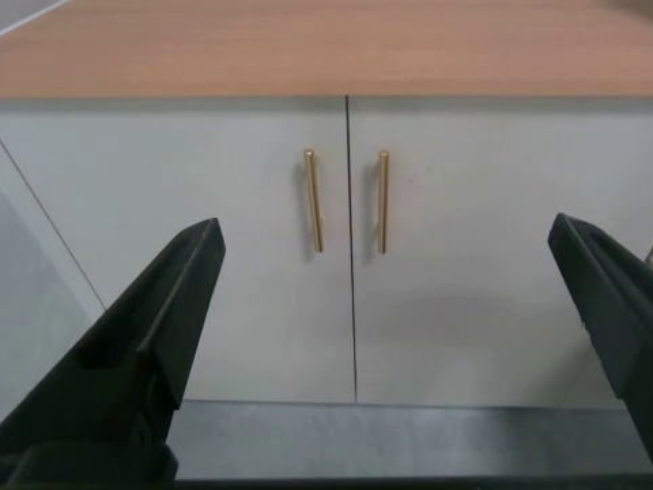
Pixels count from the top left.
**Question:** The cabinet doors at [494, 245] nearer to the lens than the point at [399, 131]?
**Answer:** No

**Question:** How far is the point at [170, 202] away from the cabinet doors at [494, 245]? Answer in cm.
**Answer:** 44.9 centimeters

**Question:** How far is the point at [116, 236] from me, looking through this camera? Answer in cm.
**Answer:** 66.8 centimeters

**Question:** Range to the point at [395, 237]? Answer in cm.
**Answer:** 62.0 centimeters

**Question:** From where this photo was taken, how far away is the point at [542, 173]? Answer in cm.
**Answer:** 52.0 centimeters

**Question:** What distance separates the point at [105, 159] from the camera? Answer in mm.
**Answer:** 577 millimeters

